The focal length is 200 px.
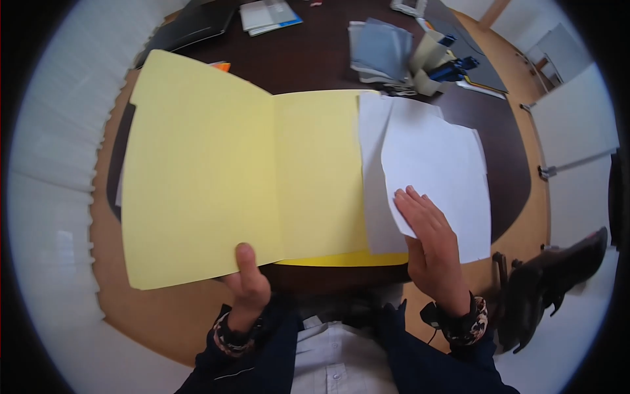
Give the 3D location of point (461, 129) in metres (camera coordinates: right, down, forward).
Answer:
(0.318, -0.155, 0.343)

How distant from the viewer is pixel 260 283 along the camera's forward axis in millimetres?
226

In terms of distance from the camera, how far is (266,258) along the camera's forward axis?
0.955ft

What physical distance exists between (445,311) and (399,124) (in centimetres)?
32.1

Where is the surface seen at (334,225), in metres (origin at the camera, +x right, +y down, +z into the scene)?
(0.027, 0.041, 0.323)

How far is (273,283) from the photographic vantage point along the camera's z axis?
16.91 inches

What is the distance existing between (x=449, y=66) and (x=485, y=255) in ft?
1.269

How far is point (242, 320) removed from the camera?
0.250 m

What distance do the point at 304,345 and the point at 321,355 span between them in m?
0.038

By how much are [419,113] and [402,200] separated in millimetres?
216

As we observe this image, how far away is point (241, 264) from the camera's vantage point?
224 millimetres

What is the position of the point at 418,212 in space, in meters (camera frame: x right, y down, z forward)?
(0.124, 0.016, 0.225)

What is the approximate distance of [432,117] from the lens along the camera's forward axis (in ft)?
1.114

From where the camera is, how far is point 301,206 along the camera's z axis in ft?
1.054

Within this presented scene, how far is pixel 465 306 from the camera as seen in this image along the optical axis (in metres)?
0.204

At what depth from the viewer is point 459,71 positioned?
227 mm
